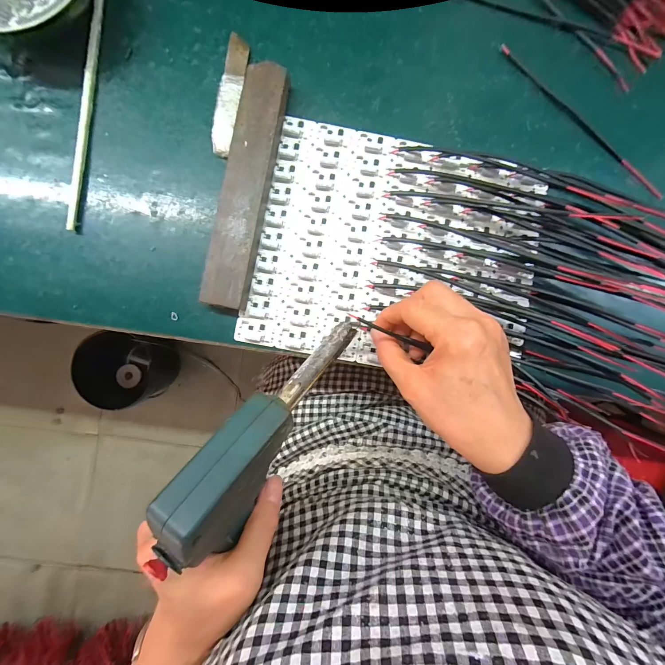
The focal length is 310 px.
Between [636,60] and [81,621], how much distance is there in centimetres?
155.8

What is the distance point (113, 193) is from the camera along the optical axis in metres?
0.266

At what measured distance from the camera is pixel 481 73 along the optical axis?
0.925 ft

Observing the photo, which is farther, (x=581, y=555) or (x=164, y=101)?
(x=164, y=101)

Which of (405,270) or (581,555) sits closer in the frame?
(581,555)

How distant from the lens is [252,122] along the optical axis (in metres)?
0.255

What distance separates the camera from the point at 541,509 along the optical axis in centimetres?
19.6

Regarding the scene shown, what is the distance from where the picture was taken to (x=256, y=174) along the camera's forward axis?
25.5 centimetres

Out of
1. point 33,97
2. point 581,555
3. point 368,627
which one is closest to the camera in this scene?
point 368,627

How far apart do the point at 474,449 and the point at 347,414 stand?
16.9cm

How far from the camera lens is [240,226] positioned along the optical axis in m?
0.253

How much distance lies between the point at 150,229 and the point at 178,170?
2.28 inches

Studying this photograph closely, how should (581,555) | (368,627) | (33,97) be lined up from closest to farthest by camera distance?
(368,627) → (581,555) → (33,97)

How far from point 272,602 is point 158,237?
27.6 cm

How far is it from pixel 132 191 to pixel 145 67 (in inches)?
4.21

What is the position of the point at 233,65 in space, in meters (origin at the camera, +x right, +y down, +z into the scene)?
(-0.084, -0.227, 0.267)

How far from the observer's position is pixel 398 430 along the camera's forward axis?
12.39 inches

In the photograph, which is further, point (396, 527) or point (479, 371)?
point (396, 527)

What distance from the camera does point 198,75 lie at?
0.885 ft

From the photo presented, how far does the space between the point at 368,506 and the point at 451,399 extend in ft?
0.360

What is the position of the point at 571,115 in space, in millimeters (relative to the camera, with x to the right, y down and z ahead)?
(216, -196, 285)

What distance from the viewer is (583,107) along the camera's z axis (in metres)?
0.287

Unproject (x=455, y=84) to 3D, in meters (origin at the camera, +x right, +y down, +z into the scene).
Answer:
(0.110, -0.222, 0.282)
